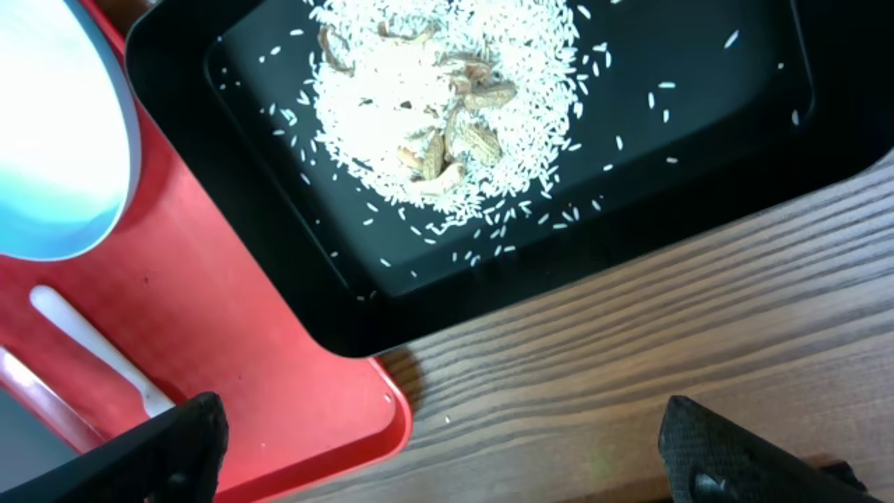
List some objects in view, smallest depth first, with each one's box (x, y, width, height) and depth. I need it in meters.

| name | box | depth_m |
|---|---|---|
| black baking tray | [126, 0, 768, 358] | 0.202 |
| brown dried pod | [439, 53, 47, 18] | 0.203 |
| brown dried pod | [464, 82, 53, 28] | 0.206 |
| white rice pile | [310, 0, 268, 225] | 0.208 |
| brown dried pod | [444, 106, 17, 55] | 0.216 |
| brown dried pod | [460, 124, 43, 42] | 0.218 |
| brown dried pod | [422, 134, 22, 46] | 0.224 |
| brown dried pod | [413, 163, 54, 33] | 0.228 |
| light blue bowl | [0, 0, 141, 261] | 0.264 |
| red plastic tray | [0, 112, 412, 390] | 0.298 |
| white plastic spoon | [29, 285, 146, 133] | 0.315 |

